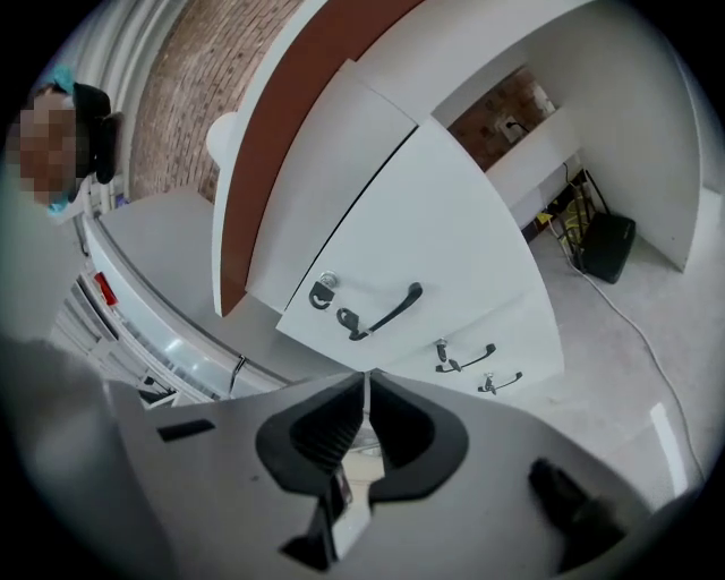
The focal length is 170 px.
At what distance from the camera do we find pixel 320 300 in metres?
0.157

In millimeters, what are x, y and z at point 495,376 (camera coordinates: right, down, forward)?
(300, 200, 314)

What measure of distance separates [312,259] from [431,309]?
0.151m

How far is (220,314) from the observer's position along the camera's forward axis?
0.224 m

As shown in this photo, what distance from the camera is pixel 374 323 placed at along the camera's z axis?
0.204 m

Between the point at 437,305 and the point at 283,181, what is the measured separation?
20.3 centimetres

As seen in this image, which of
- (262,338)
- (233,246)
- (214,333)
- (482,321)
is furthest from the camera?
(262,338)

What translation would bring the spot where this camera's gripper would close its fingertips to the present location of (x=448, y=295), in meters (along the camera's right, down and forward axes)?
(0.091, -0.048, 0.058)

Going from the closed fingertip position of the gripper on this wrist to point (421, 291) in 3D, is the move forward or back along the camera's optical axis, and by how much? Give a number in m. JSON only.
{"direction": "forward", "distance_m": 0.046}

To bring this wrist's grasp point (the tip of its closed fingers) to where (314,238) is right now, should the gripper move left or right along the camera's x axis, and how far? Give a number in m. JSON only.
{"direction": "left", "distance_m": 0.050}

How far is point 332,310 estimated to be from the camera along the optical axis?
20.3cm

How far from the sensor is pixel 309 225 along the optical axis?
0.175m

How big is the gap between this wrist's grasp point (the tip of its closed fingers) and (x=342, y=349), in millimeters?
159

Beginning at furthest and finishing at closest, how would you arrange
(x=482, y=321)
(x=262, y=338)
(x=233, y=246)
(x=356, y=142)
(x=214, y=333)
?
(x=262, y=338), (x=214, y=333), (x=482, y=321), (x=233, y=246), (x=356, y=142)

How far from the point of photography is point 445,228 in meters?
0.125

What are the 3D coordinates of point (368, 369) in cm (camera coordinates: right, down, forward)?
(0.6, 14.6, 29.6)

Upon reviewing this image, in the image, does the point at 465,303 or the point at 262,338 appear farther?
the point at 262,338

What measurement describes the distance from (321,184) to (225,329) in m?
0.508

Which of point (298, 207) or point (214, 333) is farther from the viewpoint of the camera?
point (214, 333)

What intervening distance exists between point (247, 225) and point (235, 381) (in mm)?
479

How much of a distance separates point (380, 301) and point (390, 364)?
0.183 metres

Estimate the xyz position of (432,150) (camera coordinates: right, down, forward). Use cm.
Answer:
(4.6, -9.5, 9.3)

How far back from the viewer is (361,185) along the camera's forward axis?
14.1cm

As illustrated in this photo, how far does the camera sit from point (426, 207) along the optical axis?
0.388ft

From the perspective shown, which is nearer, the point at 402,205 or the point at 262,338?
the point at 402,205

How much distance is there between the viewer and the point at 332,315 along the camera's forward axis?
20.9cm

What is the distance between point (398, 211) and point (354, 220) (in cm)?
3.6
